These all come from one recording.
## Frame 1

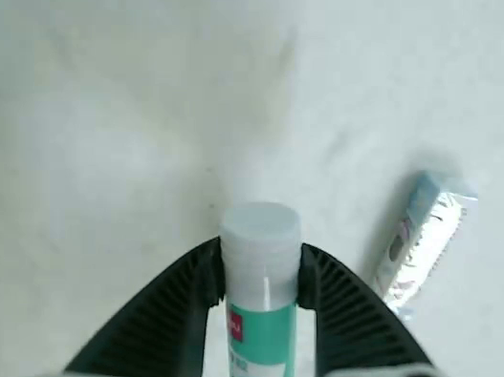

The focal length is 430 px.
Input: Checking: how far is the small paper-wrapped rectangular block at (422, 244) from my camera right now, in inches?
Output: 6.2
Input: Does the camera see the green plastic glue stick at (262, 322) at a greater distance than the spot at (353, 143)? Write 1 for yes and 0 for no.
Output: 0
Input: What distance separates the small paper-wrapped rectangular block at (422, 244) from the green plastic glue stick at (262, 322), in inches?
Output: 2.8
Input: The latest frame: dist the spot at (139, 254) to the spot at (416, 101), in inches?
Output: 4.9
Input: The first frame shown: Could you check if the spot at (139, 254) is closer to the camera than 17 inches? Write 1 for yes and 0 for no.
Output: 1
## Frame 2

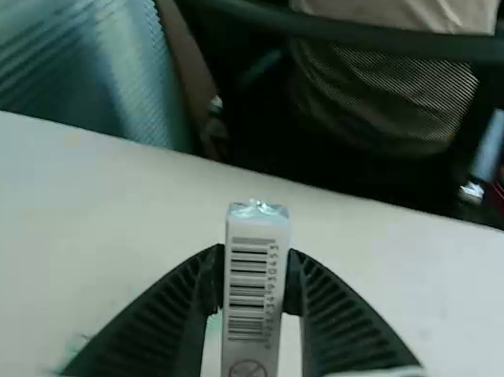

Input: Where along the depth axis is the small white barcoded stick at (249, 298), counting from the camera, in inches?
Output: 5.0
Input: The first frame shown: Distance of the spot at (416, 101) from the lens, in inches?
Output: 5.8
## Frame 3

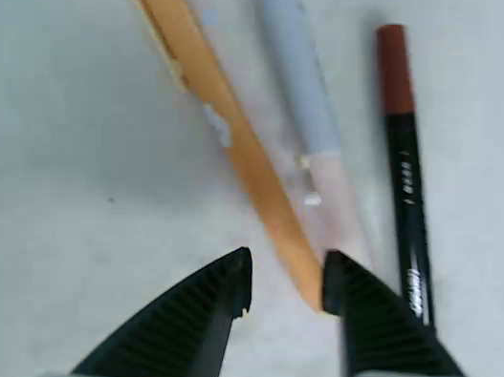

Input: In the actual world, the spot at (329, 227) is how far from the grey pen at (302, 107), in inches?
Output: 1.7
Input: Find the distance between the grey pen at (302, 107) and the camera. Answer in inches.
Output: 5.5
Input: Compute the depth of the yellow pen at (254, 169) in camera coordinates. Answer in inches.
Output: 5.6
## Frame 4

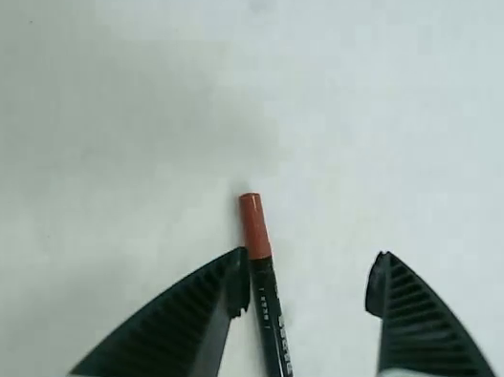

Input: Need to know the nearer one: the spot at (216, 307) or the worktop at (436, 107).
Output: spot at (216, 307)
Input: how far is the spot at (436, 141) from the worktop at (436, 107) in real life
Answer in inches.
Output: 0.6
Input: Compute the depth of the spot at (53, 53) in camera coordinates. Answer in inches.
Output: 6.9
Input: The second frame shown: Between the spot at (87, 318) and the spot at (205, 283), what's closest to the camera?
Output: spot at (205, 283)
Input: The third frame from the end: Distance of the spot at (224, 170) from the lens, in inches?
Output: 22.4
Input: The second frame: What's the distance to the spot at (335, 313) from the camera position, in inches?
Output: 4.0
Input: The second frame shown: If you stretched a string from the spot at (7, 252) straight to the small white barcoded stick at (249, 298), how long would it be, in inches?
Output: 17.7
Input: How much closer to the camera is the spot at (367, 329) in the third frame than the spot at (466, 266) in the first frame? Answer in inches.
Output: 3.2
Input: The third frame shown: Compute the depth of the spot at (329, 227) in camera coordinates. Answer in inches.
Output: 6.0
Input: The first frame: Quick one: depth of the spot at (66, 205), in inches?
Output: 7.0
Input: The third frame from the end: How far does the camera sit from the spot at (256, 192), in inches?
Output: 21.2
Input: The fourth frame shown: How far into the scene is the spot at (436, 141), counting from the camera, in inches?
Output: 8.1
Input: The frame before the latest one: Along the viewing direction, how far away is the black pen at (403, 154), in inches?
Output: 5.7
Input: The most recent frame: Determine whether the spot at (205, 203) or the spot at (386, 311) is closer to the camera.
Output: spot at (386, 311)
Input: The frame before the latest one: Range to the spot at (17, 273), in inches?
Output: 5.8
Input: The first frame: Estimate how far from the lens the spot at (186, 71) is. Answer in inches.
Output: 5.9
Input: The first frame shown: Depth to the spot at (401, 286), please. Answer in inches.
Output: 6.7
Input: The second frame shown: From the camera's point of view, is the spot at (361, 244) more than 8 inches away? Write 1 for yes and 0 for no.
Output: 1
